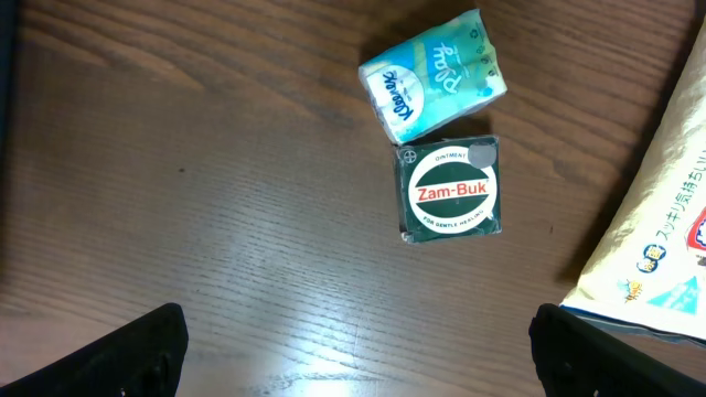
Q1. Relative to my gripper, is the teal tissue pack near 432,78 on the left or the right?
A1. Right.

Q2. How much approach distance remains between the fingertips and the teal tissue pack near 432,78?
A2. 14.1 centimetres.

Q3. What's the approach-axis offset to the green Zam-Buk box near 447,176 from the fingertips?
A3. 13.6 centimetres.

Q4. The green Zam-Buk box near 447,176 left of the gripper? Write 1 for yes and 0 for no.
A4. 0

